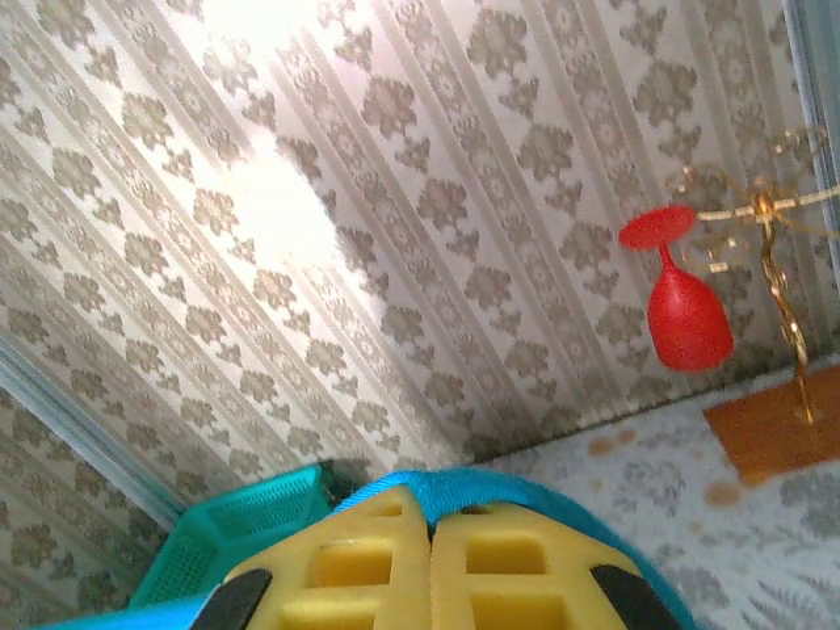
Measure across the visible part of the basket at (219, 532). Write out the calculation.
Physical size ~ 38.4 cm
Edges: (135, 592), (322, 470)
Size in pixels = sqrt((322 - 135)**2 + (592 - 470)**2) = 223 px
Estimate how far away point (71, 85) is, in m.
0.628
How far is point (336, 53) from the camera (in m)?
0.579
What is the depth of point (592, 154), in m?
0.607
